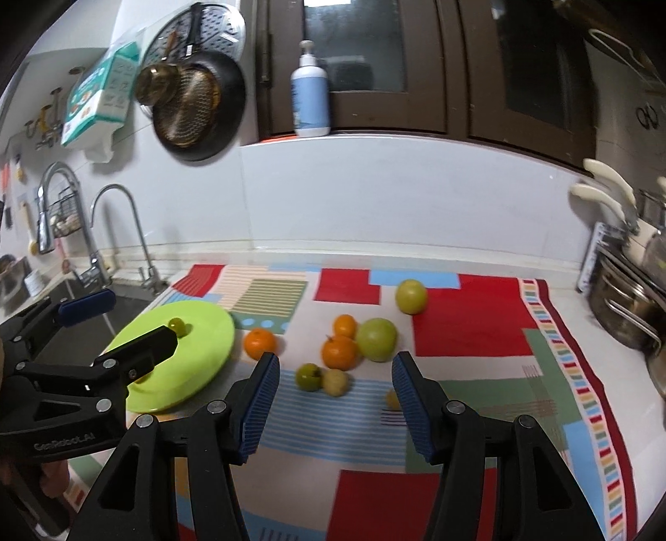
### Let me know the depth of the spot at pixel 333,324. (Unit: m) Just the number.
0.355

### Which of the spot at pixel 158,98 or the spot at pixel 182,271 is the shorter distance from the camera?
spot at pixel 158,98

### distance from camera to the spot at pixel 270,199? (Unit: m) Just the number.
0.451

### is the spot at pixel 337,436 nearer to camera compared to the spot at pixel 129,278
Yep.

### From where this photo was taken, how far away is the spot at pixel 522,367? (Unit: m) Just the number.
0.245

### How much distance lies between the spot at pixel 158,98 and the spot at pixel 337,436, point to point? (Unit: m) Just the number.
0.579

